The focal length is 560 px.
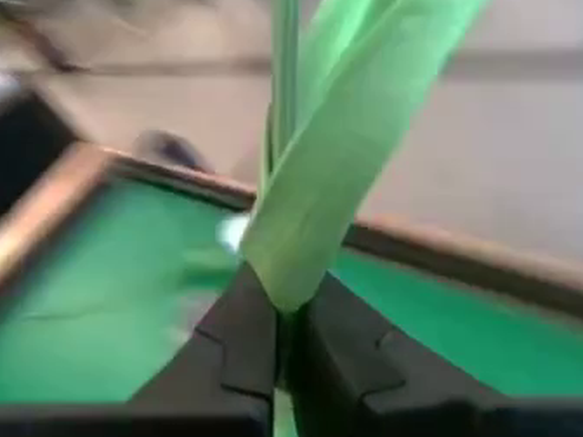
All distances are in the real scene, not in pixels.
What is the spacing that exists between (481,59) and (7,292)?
180.5cm

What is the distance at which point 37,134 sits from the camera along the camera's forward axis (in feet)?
8.261

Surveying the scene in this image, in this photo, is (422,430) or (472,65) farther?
(472,65)

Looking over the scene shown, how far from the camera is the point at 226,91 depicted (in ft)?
8.751

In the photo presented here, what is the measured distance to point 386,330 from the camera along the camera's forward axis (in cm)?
7.5

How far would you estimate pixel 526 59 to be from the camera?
192.2cm

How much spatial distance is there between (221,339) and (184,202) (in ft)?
2.027

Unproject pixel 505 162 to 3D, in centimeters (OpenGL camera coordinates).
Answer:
(59.7, 16.3, -166.7)

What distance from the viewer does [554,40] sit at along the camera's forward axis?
1.924 meters

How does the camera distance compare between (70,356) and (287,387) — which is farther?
(70,356)

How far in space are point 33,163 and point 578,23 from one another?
2311 mm

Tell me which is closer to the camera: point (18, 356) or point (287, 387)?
point (287, 387)

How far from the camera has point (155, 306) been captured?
0.571m

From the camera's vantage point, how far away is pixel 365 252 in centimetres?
48.6

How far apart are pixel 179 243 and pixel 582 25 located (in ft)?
5.857

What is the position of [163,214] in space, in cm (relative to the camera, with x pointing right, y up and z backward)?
(-15.9, 0.6, -67.9)

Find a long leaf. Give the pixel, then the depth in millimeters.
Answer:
[356, 106], 83 millimeters

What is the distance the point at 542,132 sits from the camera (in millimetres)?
1672
